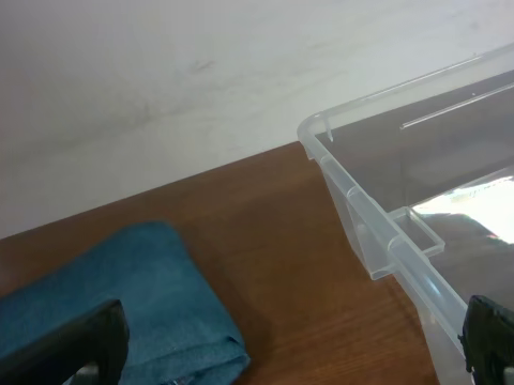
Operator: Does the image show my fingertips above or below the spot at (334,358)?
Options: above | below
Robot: above
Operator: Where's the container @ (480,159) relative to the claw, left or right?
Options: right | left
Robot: right
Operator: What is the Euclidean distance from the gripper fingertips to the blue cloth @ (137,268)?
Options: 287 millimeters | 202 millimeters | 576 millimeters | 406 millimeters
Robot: 287 millimeters
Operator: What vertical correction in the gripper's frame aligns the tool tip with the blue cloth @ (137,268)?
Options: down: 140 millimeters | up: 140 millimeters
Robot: down: 140 millimeters
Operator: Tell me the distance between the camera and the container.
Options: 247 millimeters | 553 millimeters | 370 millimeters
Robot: 370 millimeters
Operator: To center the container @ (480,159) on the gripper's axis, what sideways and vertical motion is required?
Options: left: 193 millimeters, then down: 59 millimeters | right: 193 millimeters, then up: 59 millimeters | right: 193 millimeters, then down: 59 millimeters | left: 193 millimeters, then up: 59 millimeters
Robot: right: 193 millimeters, then down: 59 millimeters
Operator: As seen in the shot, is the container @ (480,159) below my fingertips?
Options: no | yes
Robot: no
